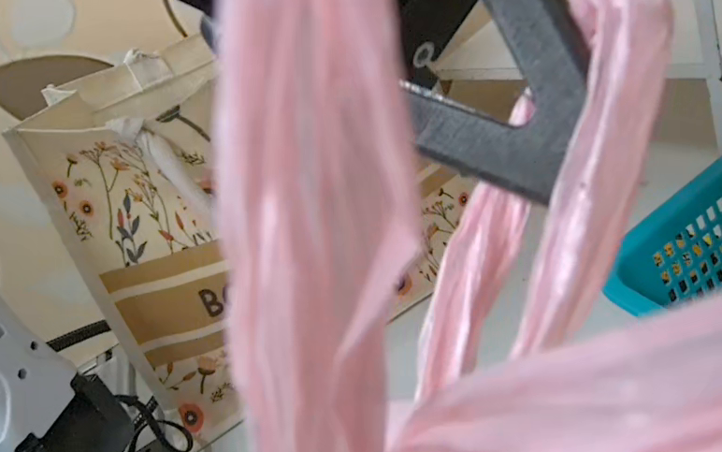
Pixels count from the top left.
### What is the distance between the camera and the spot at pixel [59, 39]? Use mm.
661

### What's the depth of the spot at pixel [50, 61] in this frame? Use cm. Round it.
67

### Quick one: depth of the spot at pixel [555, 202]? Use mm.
101

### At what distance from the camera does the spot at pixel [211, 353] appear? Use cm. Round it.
57

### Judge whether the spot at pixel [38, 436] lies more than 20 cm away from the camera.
Yes

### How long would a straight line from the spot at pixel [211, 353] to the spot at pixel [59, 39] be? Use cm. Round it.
35

